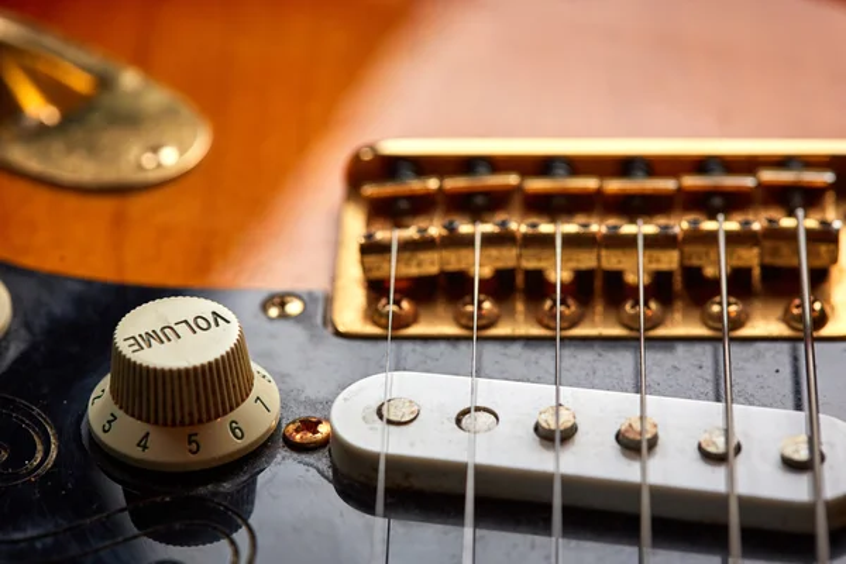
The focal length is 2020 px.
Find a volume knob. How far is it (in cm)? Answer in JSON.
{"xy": [182, 388], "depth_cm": 25.7}
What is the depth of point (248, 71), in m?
0.362
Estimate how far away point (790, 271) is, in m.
0.296
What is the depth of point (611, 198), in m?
0.310
